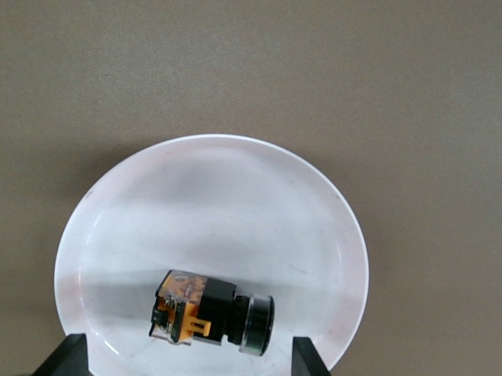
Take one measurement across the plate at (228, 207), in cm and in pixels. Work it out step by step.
True size ≈ 18.2 cm
Edges: (55, 277), (368, 277)
Size in pixels = 368 − 55 = 313 px
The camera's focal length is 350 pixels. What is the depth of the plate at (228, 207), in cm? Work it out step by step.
Distance = focal length × true size / size in pixels = 350 × 18.2 / 313 = 20.4 cm
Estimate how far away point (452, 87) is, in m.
0.199
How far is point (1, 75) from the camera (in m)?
0.185
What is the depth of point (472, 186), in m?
0.214
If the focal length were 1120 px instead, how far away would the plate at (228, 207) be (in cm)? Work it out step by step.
Distance = focal length × true size / size in pixels = 1120 × 18.2 / 313 = 65.1 cm
